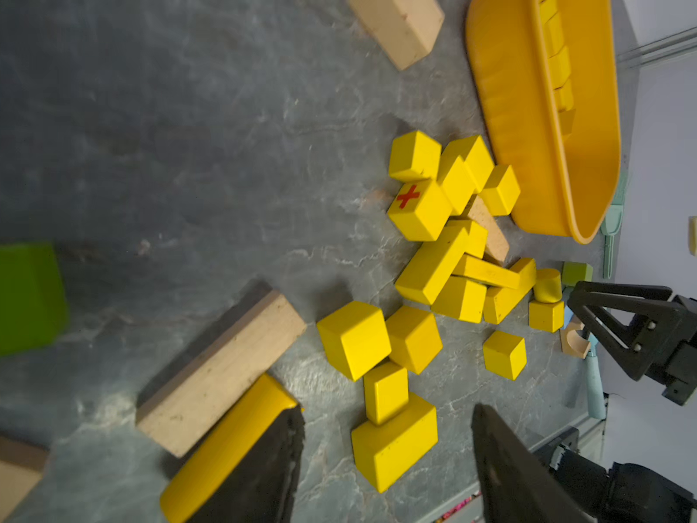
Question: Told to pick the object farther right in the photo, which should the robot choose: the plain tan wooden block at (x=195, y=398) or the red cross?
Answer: The red cross.

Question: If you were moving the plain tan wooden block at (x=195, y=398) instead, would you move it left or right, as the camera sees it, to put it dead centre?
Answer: Right.

